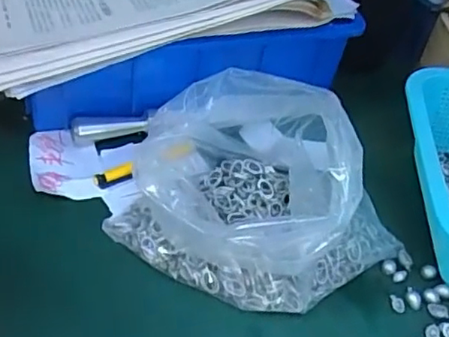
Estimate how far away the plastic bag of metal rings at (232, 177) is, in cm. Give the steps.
Endpoints: (107, 236), (395, 238)
Real size ≈ 19.2 cm
Apparent size = √((395 - 107)² + (238 - 236)²) = 288 px
Focal length ≈ 590 px
Distance from the camera = focal length × real size / apparent size = 590 × 19.2 / 288 = 39.3 cm
